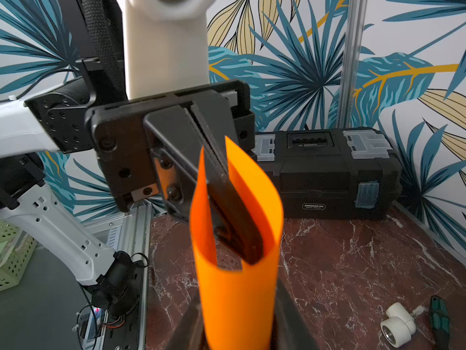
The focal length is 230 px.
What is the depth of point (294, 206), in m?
0.636
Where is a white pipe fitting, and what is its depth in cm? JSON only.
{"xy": [397, 328], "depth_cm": 41.1}
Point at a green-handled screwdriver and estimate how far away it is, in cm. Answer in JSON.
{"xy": [440, 321], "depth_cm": 41.6}
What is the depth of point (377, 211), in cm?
59.5
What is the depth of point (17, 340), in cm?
51.0
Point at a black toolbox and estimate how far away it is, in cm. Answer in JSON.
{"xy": [322, 172], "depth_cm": 56.2}
